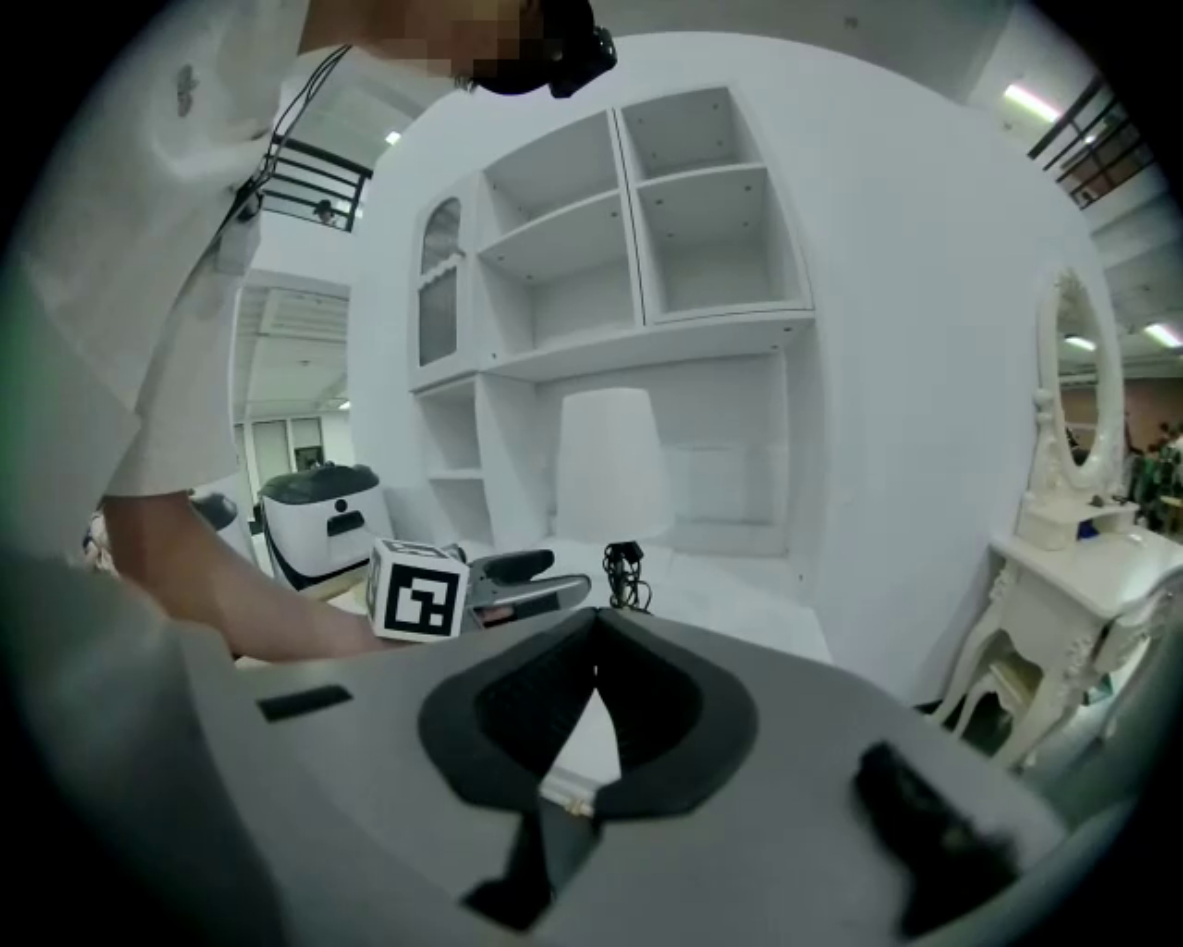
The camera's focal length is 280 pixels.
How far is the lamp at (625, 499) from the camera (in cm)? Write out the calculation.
Actual span: about 13.6 cm
Edges: (559, 499), (670, 499)
Span in pixels = 670 - 559 = 111 px
Depth = focal length * actual span / span in pixels = 280 * 13.6 / 111 = 34.3 cm
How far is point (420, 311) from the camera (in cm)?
69.7
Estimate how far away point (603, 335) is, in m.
0.500
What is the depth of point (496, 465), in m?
0.695
